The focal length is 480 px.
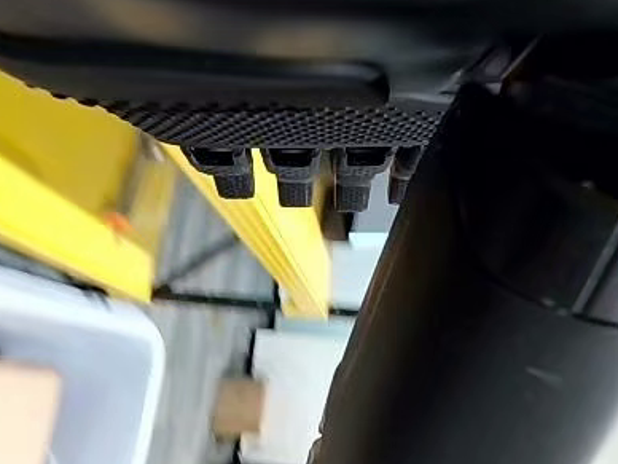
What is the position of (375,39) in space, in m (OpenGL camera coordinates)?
(0.008, 0.022, -0.058)

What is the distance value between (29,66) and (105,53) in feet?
0.034

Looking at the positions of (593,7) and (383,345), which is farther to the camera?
(383,345)

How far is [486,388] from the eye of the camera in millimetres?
66

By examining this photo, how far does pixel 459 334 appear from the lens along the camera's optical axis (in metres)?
0.065

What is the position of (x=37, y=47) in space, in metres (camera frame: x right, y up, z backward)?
(-0.034, 0.023, -0.064)

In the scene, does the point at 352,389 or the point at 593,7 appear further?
the point at 352,389

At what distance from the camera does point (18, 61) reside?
6.4 centimetres

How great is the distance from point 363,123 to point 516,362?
0.044 metres

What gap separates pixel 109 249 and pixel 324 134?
34.40 inches

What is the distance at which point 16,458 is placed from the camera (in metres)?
0.439

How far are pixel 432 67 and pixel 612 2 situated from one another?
2.0 cm

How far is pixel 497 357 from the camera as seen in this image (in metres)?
0.064

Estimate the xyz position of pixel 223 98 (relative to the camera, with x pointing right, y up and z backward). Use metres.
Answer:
(-0.012, 0.019, -0.072)

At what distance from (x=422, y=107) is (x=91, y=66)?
4.5 cm

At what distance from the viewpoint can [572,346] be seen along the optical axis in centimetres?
6.1

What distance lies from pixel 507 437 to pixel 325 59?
57 mm

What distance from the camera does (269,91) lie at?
2.66 inches

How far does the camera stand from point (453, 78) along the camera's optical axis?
61 mm

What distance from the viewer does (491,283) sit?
61mm
